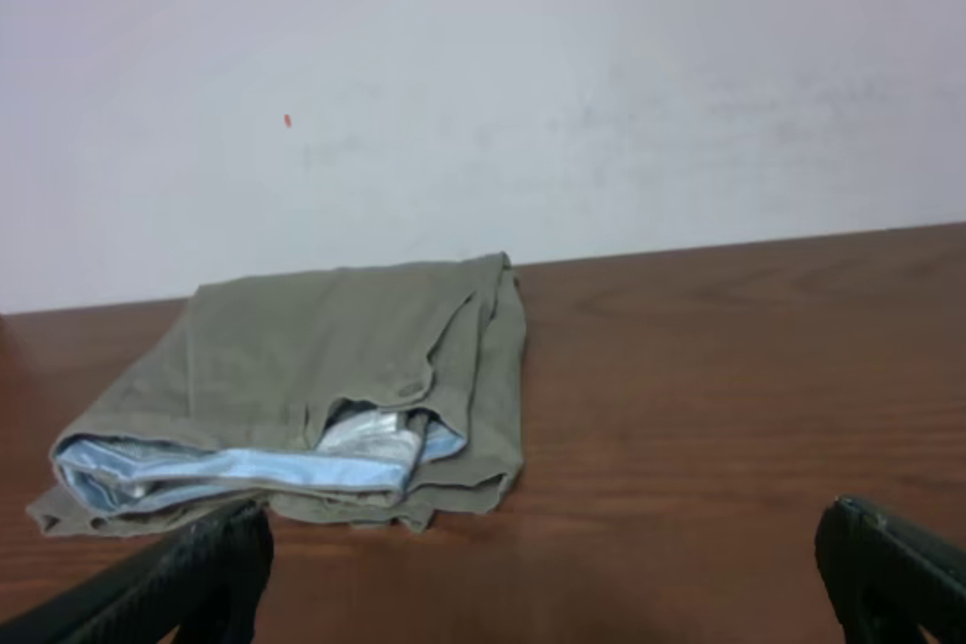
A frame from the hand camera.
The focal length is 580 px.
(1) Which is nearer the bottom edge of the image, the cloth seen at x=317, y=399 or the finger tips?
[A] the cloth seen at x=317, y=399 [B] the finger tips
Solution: B
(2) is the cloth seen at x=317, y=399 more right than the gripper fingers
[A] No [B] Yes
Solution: A
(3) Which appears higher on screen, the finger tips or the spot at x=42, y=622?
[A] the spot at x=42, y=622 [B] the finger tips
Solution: B
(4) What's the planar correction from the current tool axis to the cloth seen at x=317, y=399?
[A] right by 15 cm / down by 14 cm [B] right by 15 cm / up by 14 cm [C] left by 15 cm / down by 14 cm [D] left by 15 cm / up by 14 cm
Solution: C
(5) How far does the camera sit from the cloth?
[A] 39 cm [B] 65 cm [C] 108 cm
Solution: A
